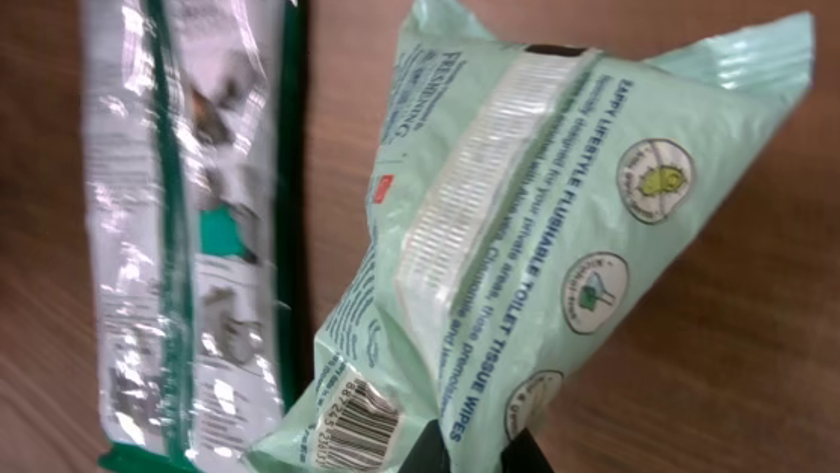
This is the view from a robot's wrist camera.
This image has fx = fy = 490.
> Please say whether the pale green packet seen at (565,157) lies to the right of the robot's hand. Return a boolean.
true
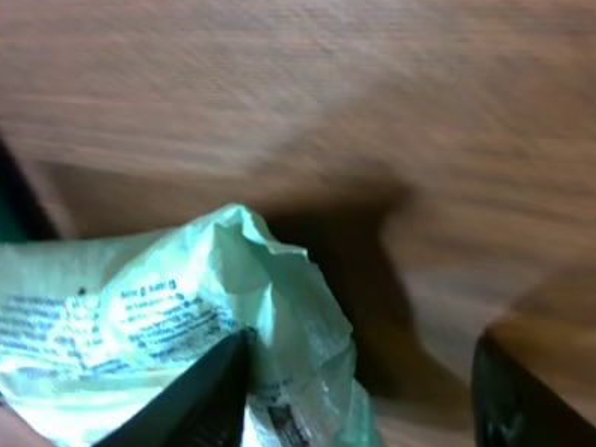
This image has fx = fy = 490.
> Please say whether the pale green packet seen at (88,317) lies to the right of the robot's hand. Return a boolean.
false
